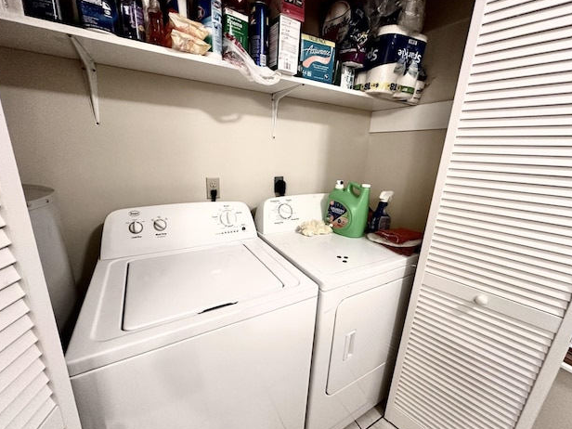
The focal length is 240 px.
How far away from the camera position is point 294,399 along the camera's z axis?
1.09 meters

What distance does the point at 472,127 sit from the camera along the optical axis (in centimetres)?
100

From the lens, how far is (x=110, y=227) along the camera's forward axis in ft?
3.69

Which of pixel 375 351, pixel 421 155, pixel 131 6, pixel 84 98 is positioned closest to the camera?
pixel 131 6

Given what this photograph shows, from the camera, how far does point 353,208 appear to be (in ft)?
4.94

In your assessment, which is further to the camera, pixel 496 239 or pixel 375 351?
pixel 375 351

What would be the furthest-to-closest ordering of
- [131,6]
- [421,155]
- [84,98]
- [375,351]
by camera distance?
[421,155] > [375,351] > [84,98] > [131,6]

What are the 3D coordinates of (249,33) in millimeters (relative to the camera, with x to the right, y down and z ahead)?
(-170, -833, 1138)

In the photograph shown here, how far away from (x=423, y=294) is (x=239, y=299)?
0.93 meters

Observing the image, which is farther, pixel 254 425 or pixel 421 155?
pixel 421 155

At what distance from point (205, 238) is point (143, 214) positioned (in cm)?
32

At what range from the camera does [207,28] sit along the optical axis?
3.29ft

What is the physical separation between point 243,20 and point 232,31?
0.27ft

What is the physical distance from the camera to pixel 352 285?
3.51ft

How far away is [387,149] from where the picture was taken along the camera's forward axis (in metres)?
1.88

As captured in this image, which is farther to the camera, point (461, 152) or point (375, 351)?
point (375, 351)

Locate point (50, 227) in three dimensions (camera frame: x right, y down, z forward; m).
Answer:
(-0.94, 0.05, 0.97)

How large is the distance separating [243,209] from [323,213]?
0.58m

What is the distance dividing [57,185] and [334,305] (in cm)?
137

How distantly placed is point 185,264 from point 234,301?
1.22ft

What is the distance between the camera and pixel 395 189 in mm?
1855

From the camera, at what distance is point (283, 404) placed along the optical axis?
1.05m

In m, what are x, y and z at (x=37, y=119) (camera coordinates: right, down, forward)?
(-1.06, -0.40, 1.04)
